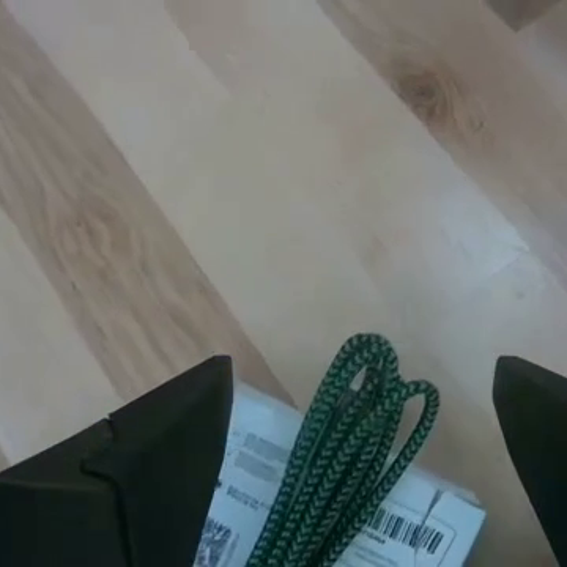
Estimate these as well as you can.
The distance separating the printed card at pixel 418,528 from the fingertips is 5.4 cm.
